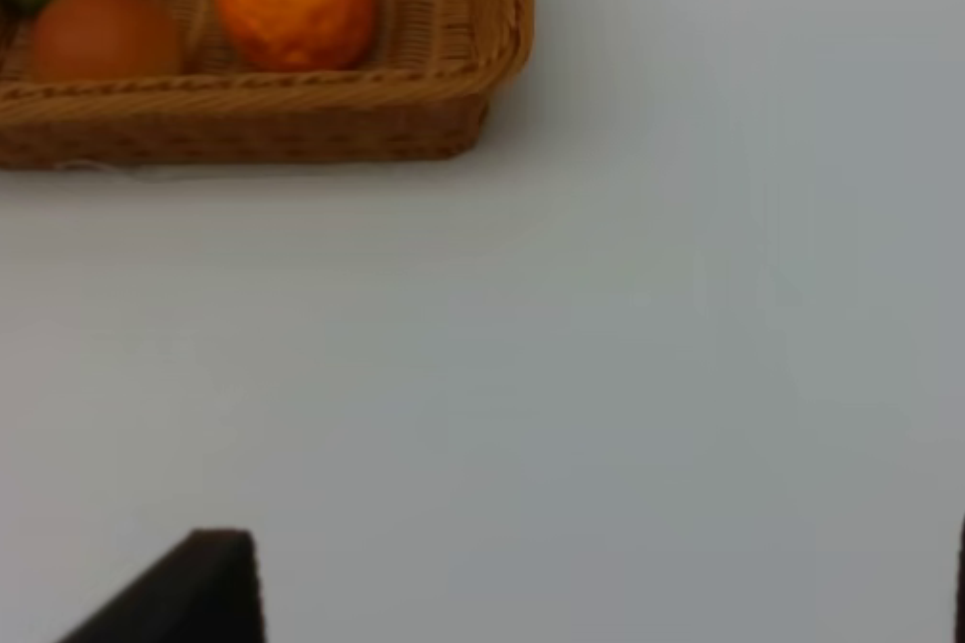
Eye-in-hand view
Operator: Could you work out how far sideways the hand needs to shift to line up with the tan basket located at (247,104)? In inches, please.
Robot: left by 5.0
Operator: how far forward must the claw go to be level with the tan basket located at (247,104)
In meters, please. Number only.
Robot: 0.381
